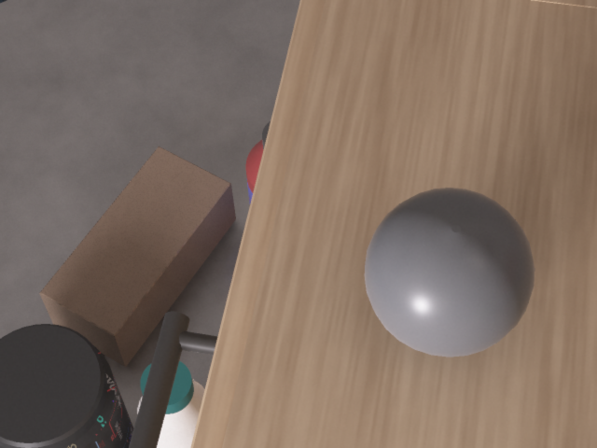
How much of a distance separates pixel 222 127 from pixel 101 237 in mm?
161

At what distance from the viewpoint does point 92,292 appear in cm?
82.6

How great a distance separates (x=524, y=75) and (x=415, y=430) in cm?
15.9

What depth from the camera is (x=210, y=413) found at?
417mm

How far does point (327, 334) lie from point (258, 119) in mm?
554

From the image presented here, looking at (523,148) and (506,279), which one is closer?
(506,279)

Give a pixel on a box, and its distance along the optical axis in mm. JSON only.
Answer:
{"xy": [141, 255], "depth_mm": 841}

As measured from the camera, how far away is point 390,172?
459 mm

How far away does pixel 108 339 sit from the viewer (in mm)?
822

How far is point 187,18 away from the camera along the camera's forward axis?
102.0 cm

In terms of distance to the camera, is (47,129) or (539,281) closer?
(539,281)

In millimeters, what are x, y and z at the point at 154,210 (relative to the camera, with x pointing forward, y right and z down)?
(860, -103, -10)

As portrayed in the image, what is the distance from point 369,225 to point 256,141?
0.512 metres

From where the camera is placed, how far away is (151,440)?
1.550 ft

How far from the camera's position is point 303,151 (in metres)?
0.465

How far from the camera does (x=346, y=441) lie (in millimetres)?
403

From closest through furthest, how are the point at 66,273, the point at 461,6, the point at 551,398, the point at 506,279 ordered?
1. the point at 506,279
2. the point at 551,398
3. the point at 461,6
4. the point at 66,273

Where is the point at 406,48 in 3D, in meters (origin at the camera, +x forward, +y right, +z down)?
(0.490, 0.044, -0.072)
